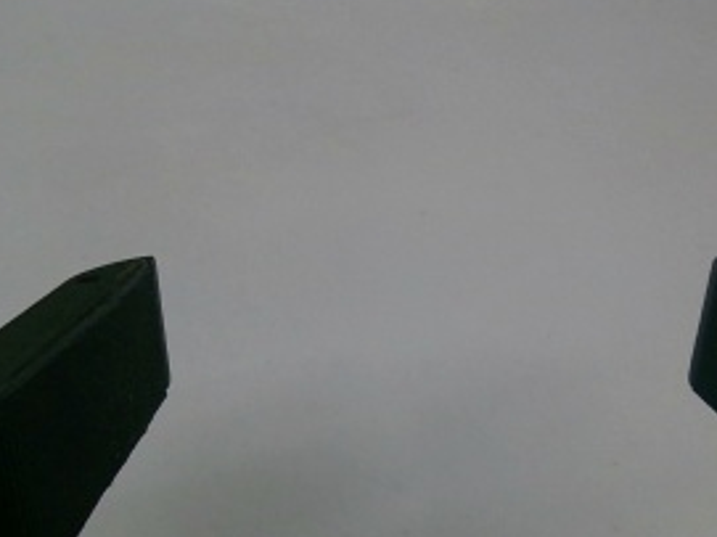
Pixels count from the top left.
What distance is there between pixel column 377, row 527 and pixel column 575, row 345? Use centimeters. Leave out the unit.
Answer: 10.8
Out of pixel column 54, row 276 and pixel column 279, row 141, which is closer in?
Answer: pixel column 54, row 276
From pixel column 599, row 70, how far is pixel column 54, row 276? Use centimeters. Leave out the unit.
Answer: 35.2
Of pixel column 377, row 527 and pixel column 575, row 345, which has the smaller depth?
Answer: pixel column 377, row 527
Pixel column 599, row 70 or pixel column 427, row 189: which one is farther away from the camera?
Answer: pixel column 599, row 70
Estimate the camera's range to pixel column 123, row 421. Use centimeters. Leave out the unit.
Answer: 8.3
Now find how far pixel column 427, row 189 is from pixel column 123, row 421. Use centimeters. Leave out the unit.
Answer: 21.1
